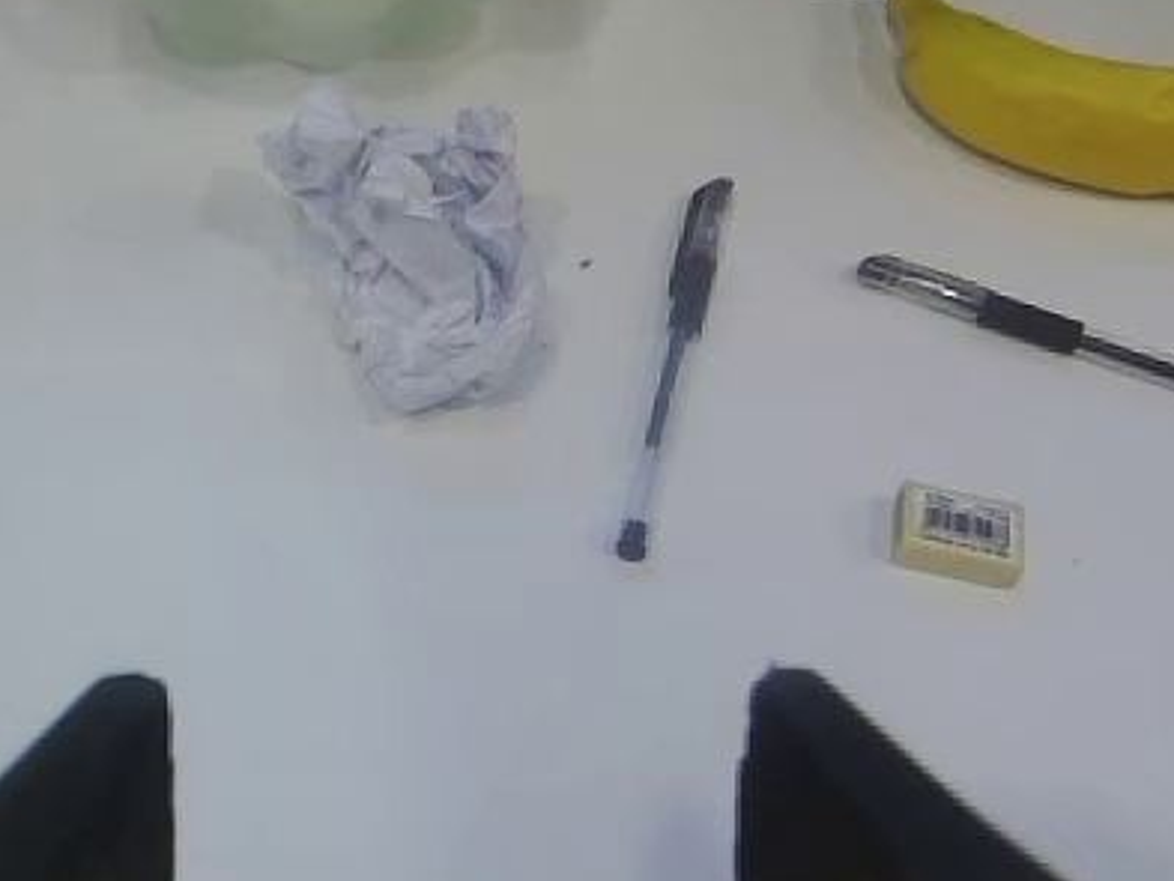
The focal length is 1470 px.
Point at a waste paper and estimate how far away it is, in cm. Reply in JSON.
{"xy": [413, 246], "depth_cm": 42.0}
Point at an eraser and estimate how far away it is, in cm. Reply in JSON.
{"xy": [960, 530], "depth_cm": 39.8}
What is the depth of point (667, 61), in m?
0.535
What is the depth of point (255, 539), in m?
0.401
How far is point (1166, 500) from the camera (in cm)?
42.1
